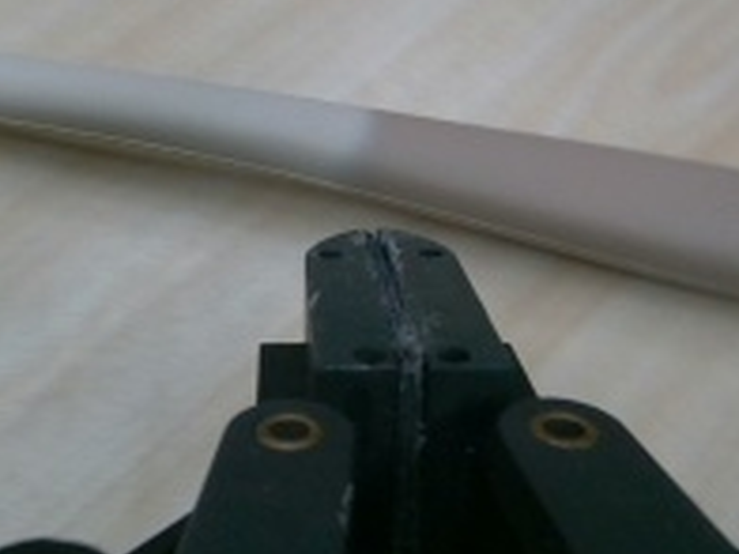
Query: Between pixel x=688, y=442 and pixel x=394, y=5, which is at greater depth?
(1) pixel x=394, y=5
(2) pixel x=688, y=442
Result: (1)
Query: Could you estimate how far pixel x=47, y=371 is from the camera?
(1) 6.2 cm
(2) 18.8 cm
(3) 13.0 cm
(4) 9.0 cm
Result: (2)
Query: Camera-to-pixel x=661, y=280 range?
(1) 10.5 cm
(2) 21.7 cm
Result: (2)
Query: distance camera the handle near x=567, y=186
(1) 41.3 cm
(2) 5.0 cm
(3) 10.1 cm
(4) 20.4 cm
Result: (4)
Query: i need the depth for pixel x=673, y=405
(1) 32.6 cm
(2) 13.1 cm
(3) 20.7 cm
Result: (3)
